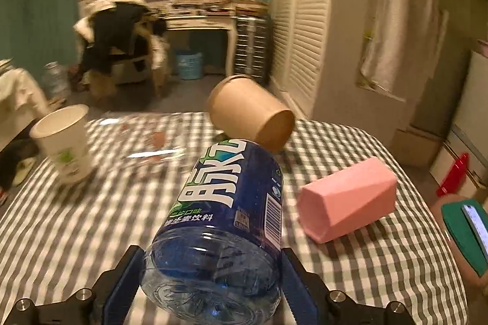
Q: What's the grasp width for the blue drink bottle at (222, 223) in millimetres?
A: 57 mm
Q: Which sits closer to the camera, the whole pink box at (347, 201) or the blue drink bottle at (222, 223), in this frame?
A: the blue drink bottle
